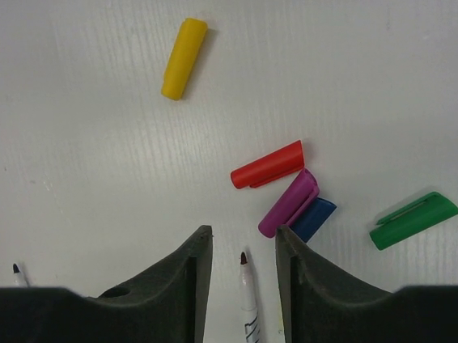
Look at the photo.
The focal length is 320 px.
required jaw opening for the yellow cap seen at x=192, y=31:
13 mm
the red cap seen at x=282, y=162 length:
40 mm
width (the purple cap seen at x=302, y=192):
13 mm
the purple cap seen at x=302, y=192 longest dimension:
41 mm
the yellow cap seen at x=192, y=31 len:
41 mm
